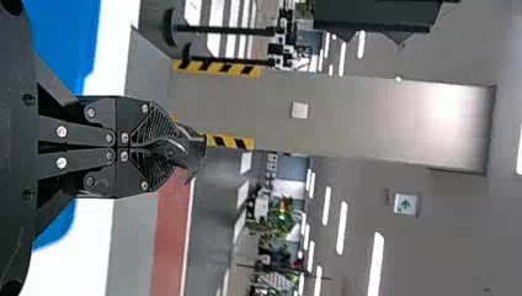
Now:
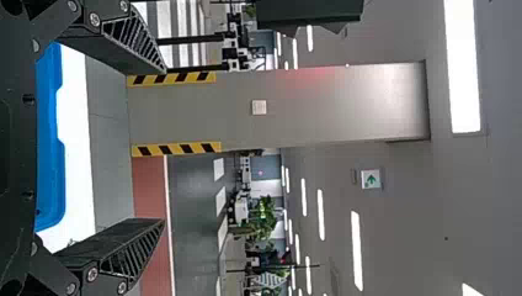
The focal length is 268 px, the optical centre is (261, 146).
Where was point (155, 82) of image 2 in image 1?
[199, 69]
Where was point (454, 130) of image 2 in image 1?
[518, 170]
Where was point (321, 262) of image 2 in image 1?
[333, 276]
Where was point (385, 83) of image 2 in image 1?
[444, 105]
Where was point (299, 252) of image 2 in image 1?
[312, 260]
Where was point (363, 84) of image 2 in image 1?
[419, 103]
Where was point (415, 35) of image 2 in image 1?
[488, 55]
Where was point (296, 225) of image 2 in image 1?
[313, 232]
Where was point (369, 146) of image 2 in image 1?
[409, 168]
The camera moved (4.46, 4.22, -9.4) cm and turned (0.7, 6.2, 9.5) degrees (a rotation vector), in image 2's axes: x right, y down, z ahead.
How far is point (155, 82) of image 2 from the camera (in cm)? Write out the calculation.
In image 1: (199, 69)
Lens distortion: small
Corrected for the turn = (199, 69) rotated by (-0.7, -6.2, -9.5) degrees = (156, 84)
Parallax in y = 84 - 82 = 2 px, too small to triangulate
Depth ≈ 237.0 cm
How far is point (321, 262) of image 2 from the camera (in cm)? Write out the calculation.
In image 1: (333, 276)
Lens distortion: small
Corrected for the turn = (333, 276) rotated by (-0.7, -6.2, -9.5) degrees = (323, 265)
Parallax in y = 265 - 262 = 3 px, too small to triangulate
Depth ≈ 686.2 cm
